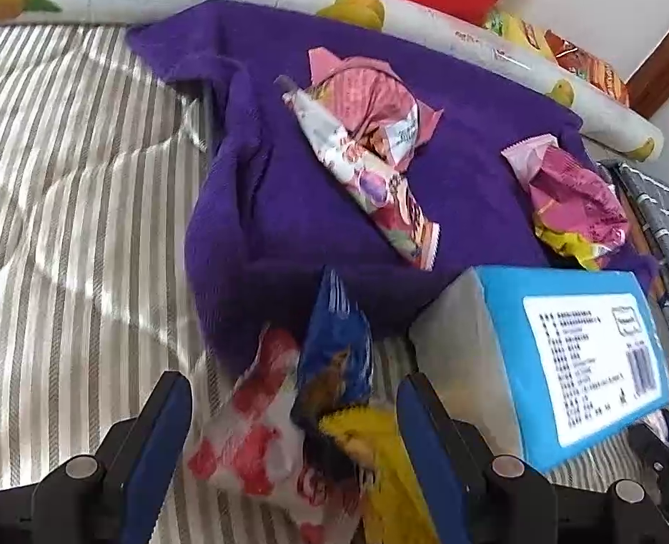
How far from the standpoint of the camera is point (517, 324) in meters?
0.163

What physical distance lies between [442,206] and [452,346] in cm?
11.3

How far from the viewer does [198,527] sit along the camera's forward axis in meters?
0.134

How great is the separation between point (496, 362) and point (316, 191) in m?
0.127

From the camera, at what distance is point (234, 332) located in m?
0.159

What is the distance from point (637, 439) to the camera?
0.806 ft

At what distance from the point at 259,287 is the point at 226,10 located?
19.8cm

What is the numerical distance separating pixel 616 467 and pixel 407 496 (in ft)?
0.696

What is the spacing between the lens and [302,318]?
6.49 inches

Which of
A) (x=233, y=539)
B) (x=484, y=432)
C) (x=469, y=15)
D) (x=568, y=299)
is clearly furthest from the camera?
(x=469, y=15)

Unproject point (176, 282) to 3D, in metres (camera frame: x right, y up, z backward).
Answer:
(-0.067, -0.005, -0.179)

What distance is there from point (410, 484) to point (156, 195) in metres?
0.166

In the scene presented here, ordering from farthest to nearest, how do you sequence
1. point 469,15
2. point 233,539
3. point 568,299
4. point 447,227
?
point 469,15 > point 447,227 > point 568,299 > point 233,539

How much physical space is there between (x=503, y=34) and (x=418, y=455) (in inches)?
18.40

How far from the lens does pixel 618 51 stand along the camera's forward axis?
0.559 meters

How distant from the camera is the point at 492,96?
1.141 ft

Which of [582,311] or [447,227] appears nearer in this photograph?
[582,311]

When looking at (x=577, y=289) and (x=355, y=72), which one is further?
(x=355, y=72)

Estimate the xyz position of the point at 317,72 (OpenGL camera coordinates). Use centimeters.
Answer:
(-0.9, 12.3, -25.1)

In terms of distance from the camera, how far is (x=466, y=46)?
32.1cm

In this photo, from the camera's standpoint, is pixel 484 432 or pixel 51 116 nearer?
pixel 484 432

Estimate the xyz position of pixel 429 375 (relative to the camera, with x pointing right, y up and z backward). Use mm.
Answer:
(44, -47, -195)

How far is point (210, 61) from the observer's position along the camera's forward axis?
0.652ft
